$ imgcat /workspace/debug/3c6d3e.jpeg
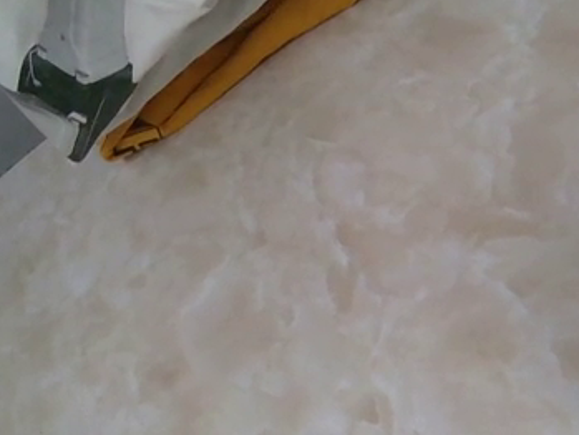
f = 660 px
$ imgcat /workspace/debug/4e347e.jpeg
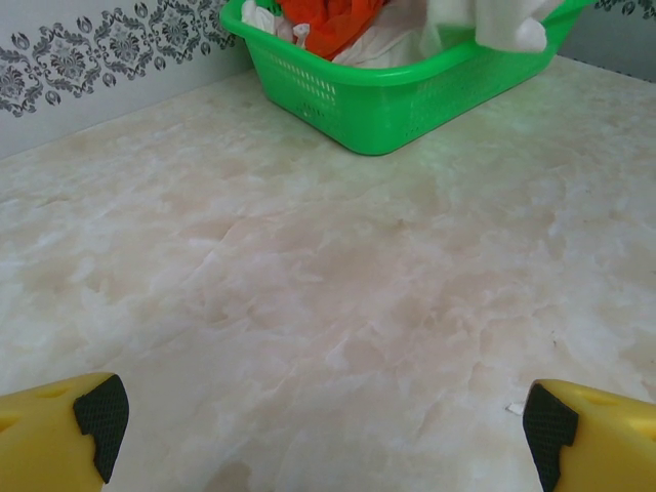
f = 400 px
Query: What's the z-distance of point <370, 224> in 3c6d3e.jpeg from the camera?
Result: Approximately 32.1 cm.
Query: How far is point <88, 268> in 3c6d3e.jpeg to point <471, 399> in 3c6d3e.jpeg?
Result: That's roughly 25.5 cm.
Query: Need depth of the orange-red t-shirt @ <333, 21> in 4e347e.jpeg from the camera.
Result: Its depth is about 37.0 cm.
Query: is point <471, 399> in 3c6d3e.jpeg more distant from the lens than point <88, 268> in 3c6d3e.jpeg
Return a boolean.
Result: False
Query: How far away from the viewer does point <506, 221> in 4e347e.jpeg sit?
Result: That's 31.5 cm.
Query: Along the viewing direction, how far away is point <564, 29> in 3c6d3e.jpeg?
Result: Estimated at 33.1 cm.
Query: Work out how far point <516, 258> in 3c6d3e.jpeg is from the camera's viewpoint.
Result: Estimated at 26.9 cm.
